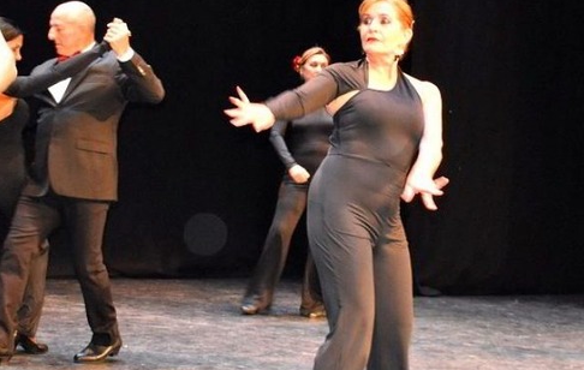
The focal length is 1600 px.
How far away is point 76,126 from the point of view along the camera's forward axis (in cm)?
684

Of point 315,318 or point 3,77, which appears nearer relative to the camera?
point 3,77

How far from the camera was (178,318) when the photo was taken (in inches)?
345

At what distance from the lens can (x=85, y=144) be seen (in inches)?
269

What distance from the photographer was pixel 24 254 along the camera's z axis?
6.85 metres

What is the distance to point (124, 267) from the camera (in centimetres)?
1060

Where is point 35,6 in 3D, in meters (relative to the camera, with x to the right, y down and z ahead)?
(-1.60, -1.11, 10.04)

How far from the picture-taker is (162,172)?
10.8m

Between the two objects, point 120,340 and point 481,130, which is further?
point 481,130

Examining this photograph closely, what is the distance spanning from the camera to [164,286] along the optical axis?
33.8 feet

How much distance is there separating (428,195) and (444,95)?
5950mm

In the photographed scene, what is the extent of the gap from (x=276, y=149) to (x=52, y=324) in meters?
1.78

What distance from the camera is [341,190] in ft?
16.3

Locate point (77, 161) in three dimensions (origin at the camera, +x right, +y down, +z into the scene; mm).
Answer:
(-905, -99, 6804)

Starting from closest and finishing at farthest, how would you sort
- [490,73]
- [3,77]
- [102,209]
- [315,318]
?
[3,77] < [102,209] < [315,318] < [490,73]

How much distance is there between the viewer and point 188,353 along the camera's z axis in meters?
7.45

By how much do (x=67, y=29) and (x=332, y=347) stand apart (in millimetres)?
2385

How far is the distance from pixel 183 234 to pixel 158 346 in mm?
3291

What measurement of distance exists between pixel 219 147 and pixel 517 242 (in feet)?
7.12

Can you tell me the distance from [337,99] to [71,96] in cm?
211

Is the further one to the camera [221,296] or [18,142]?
[221,296]

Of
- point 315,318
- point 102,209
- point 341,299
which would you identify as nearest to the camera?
point 341,299

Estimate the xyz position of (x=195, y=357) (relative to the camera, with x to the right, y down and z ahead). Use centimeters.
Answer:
(-44, 79, 735)
